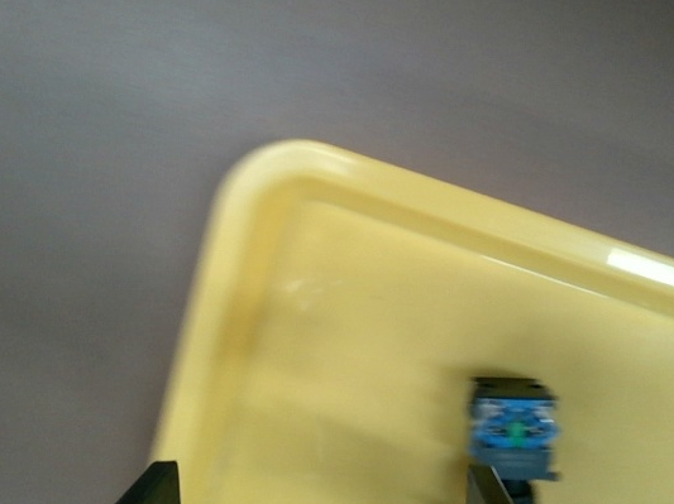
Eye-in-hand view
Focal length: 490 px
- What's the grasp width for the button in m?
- 0.038 m
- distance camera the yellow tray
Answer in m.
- 0.240 m
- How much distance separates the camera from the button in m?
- 0.219 m
